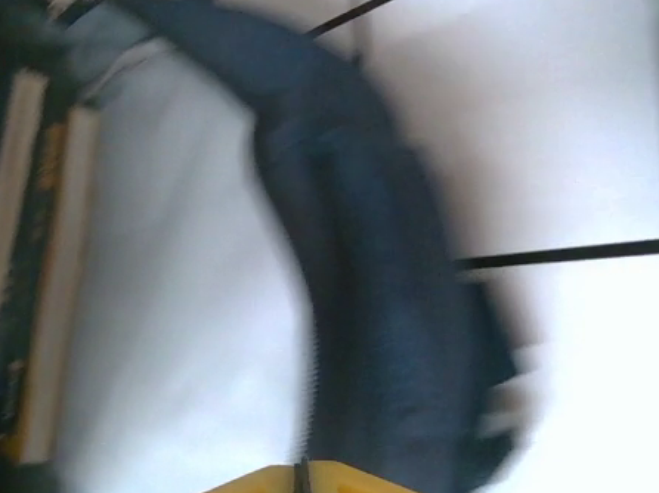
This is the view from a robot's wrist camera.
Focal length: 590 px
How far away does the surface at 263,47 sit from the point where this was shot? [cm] 21.9cm
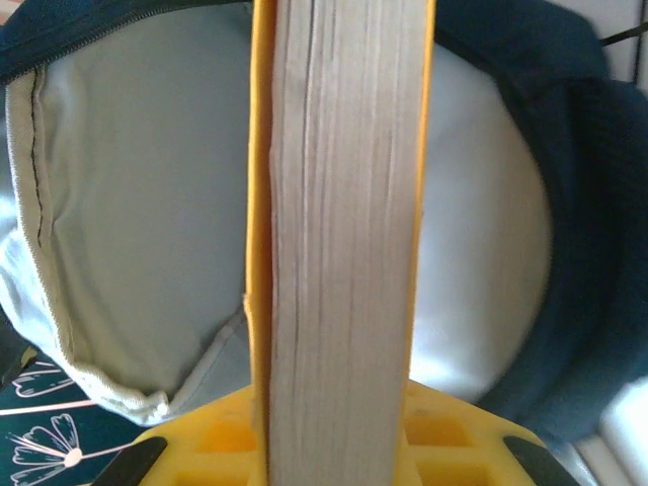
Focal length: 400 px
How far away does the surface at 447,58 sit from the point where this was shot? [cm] 20.5cm
